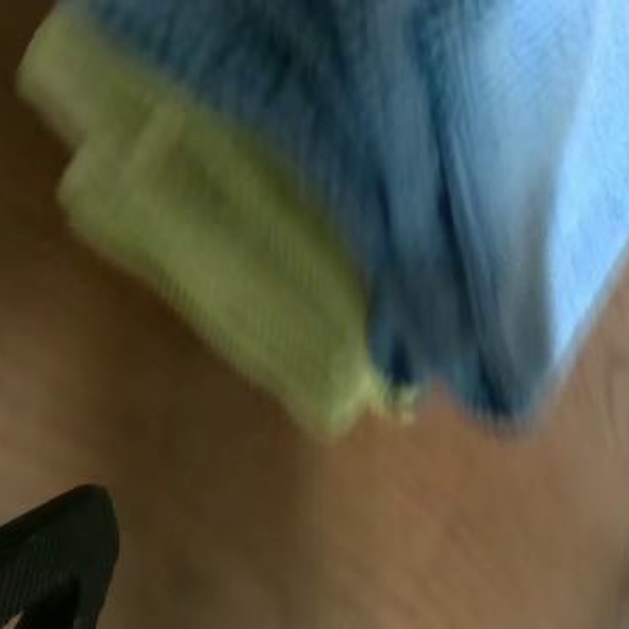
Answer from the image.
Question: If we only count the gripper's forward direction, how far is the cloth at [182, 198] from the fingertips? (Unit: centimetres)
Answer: 6.6 cm forward.

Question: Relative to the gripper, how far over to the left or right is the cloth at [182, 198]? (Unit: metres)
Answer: Best guess: 0.045 m to the left.

